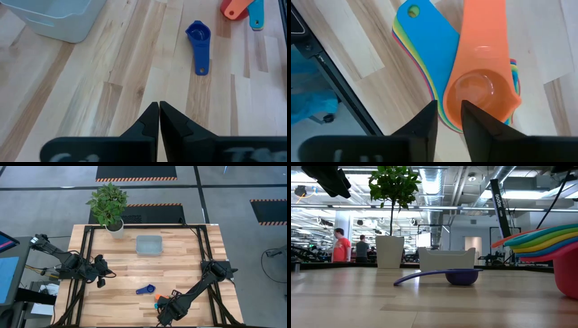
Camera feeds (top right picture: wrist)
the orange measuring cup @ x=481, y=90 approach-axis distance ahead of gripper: 2.2 cm
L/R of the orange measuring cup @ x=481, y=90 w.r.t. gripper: right
